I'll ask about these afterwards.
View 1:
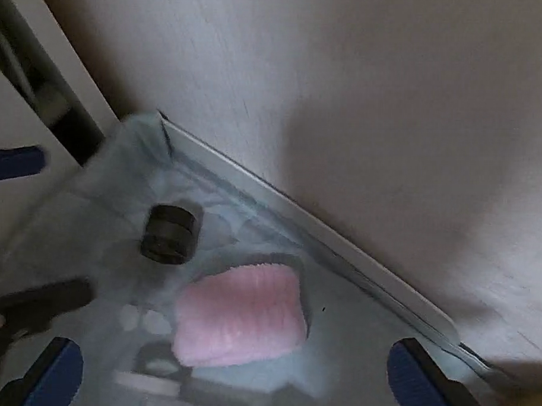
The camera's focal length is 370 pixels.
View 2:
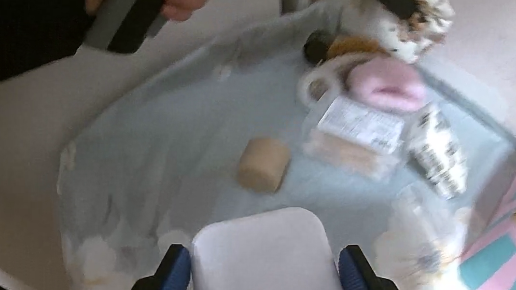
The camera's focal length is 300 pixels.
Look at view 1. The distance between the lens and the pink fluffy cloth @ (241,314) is one hundred seventy-two millimetres.
